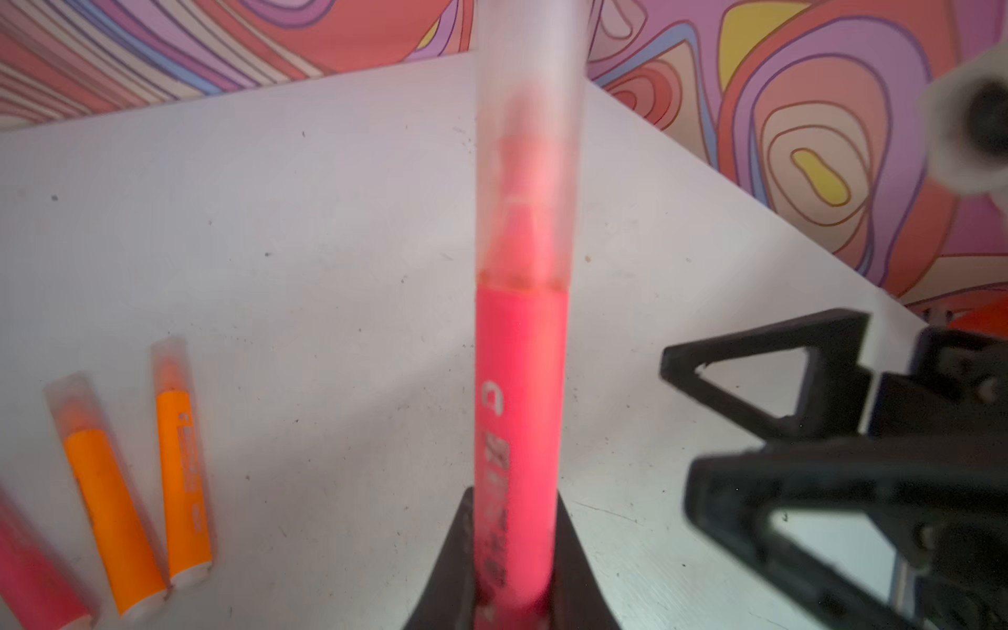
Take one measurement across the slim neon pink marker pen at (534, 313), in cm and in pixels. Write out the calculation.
Actual size ≈ 1.3 cm
Opposite edges: (476, 311), (566, 315)
Apparent size = √((566 − 476)² + (315 − 311)²) = 90 px
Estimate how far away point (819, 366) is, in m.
0.145
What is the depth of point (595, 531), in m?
0.230
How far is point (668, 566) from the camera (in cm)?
22.7
